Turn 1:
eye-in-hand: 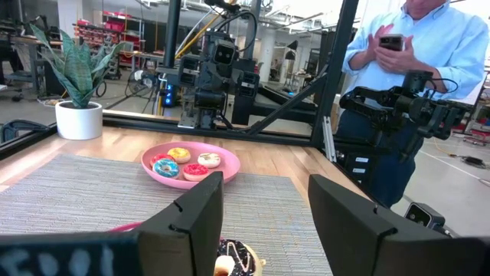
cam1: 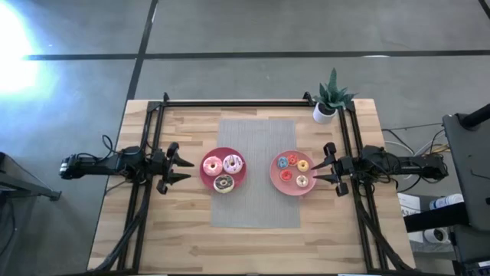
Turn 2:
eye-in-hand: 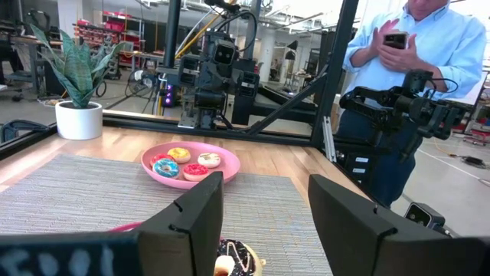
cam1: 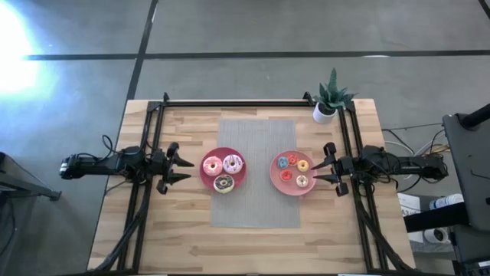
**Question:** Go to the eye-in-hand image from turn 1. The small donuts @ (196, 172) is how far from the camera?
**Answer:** 489 millimetres.

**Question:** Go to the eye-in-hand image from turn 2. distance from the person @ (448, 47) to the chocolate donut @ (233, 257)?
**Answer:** 957 millimetres.

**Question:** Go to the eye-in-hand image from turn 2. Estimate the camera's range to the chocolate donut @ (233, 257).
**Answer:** 242 millimetres.

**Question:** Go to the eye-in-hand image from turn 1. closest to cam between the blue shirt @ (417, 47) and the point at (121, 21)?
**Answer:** The blue shirt @ (417, 47).

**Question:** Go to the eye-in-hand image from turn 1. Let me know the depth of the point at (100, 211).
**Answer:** 376 millimetres.

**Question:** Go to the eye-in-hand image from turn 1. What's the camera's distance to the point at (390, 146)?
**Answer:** 874 millimetres.

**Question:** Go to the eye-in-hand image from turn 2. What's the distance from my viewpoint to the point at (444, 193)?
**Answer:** 2301 millimetres.

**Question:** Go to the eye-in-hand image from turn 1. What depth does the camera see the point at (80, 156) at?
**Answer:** 518 millimetres.

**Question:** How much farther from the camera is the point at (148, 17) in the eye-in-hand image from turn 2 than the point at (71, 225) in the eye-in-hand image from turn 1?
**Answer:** 3356 millimetres.

